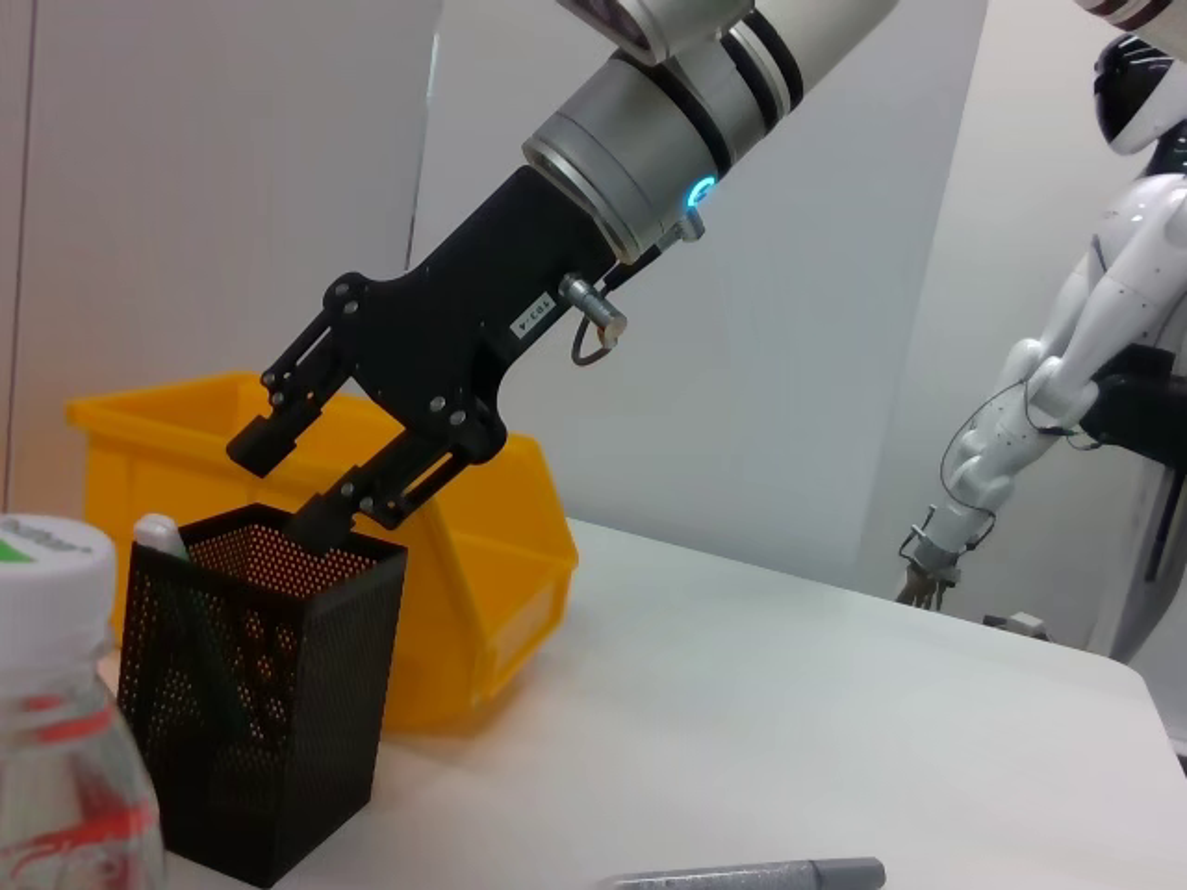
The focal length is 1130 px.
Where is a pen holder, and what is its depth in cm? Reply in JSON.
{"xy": [256, 640], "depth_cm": 37.7}
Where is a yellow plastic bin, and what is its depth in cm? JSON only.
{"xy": [492, 555], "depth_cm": 60.4}
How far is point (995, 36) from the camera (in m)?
2.306
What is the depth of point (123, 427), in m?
0.508
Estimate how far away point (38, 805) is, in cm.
19.5
